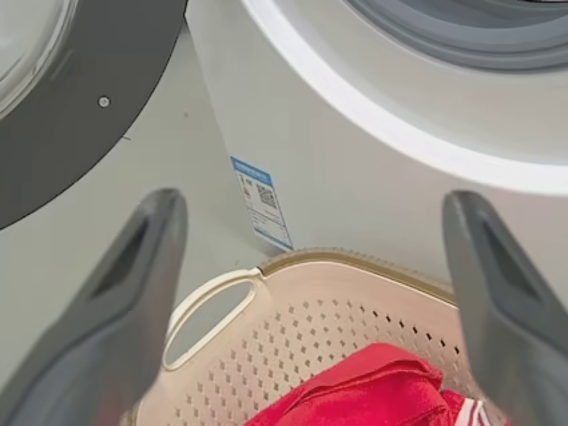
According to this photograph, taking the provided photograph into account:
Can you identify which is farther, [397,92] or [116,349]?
[397,92]

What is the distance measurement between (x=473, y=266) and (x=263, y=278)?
0.416m

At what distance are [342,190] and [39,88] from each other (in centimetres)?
24.2

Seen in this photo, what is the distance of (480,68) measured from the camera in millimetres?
384

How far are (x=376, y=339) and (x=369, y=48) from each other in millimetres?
224

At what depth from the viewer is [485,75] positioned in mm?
385

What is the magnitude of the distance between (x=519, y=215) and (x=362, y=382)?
0.140 meters

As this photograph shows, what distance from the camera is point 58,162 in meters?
0.445

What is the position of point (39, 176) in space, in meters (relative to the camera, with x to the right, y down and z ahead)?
(-0.166, -0.025, 0.442)

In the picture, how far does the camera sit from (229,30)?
515 millimetres

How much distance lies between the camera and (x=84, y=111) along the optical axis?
1.436 feet

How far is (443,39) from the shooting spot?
38.8 centimetres

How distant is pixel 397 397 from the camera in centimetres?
41.5

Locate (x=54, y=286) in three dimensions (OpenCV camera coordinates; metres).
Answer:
(-0.261, 0.081, 0.753)

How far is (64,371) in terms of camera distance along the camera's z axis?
69mm

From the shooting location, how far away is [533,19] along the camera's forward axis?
13.86 inches

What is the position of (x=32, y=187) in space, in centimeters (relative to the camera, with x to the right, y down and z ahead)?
(-17.1, -1.8, 44.3)

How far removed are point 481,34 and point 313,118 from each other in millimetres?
165

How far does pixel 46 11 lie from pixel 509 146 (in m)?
0.287
